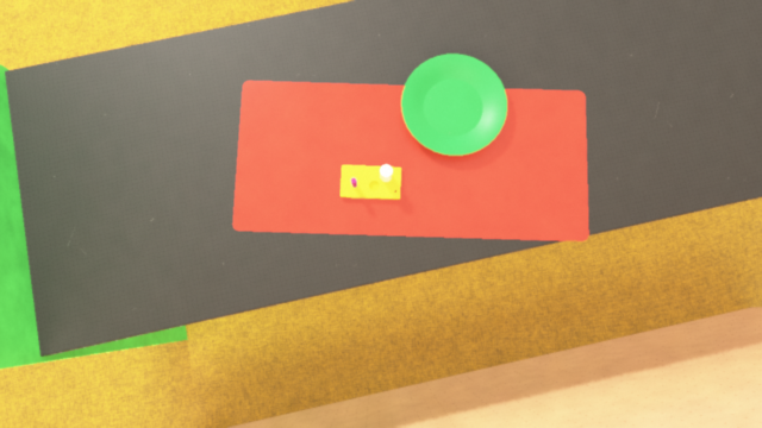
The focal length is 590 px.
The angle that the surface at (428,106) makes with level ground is 3 deg.
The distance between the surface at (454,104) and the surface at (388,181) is 20.9 centimeters.
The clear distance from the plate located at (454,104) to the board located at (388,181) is 6.2 centimeters.
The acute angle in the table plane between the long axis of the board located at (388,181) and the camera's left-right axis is 2 deg.
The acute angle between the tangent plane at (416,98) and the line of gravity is 65 deg.
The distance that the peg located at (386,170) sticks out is 4.8 centimeters.
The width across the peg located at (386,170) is 2.3 centimeters.
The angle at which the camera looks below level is 81 deg.
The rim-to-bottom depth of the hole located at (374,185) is 0.7 centimeters.
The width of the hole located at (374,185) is 2.0 centimeters.
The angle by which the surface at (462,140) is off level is 23 deg.
